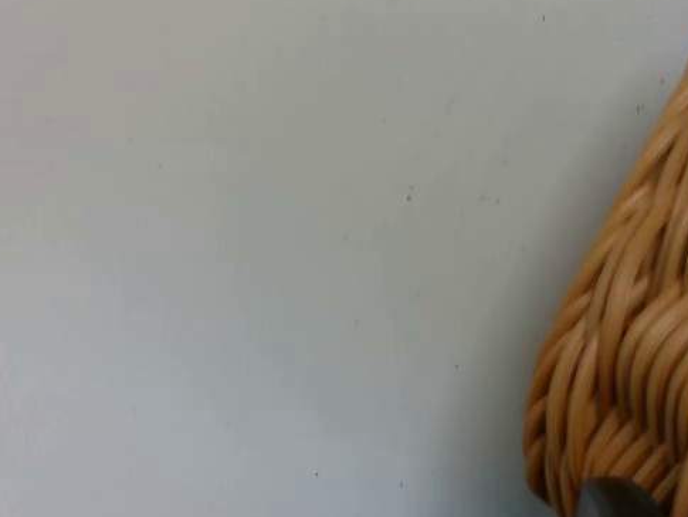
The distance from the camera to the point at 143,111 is 18.4 cm.
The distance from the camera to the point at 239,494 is 20.8 cm.
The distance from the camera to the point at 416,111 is 21.8 cm.
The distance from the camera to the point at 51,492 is 18.6 cm.
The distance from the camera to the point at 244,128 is 19.6 cm.
